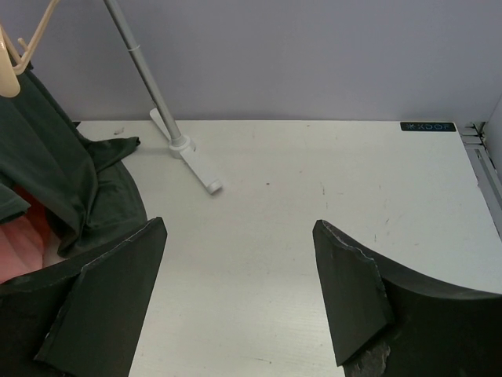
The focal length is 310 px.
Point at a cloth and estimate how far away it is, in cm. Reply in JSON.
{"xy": [75, 174], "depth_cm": 65.0}
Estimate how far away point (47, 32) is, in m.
0.719
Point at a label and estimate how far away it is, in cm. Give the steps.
Location: (406, 126)
Edge pixels: (401, 126), (454, 126)
Apparent size = 454 - 401 = 53 px
Actual size ≈ 11.0 cm
Distance from the camera = focal length · actual size / apparent size = 310 · 11.0 / 53 = 64.3 cm
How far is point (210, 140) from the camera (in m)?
0.753
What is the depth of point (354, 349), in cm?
9.3
